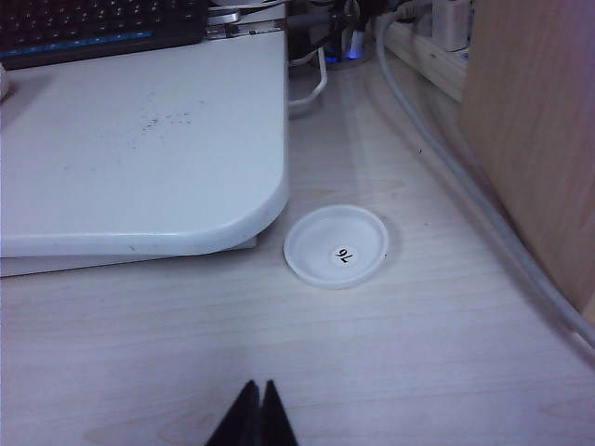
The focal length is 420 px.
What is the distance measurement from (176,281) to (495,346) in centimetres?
18.9

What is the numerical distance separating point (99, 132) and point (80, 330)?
0.145m

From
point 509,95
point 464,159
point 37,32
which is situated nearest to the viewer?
point 509,95

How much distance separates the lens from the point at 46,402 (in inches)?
8.78

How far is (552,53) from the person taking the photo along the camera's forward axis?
0.675 feet

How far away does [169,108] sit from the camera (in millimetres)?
327

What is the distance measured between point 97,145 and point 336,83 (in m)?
0.244

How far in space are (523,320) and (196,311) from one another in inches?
7.15

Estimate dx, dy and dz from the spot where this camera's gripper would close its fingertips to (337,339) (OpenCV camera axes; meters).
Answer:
(0.027, 0.026, 0.132)

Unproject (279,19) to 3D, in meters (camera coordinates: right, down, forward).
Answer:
(-0.023, -0.196, 0.411)

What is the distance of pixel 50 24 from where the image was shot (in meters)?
0.441

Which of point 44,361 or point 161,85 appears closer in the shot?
point 44,361

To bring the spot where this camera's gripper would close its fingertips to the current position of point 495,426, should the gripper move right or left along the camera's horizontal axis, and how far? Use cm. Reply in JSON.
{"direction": "right", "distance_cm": 9.4}

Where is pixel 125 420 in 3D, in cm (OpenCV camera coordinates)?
(-8.8, 9.9, 21.1)

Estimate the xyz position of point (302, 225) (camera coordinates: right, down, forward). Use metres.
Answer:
(0.000, 0.003, 0.289)

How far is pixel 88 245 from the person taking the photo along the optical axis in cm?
23.4

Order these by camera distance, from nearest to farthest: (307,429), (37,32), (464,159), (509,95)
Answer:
(307,429) < (509,95) < (464,159) < (37,32)

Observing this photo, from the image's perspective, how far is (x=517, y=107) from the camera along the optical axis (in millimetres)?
247

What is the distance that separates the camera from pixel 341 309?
24.0 cm

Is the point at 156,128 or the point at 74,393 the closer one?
the point at 74,393

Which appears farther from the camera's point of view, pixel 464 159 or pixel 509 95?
pixel 464 159

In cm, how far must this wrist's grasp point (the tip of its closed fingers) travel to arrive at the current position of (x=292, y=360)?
13.2

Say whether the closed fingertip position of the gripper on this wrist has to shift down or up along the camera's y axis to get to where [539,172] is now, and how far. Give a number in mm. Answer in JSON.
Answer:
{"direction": "up", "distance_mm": 64}

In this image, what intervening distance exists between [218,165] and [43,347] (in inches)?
5.81

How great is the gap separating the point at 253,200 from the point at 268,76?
15.0 centimetres

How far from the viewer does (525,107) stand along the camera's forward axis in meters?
0.238

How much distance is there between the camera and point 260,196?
0.239 meters
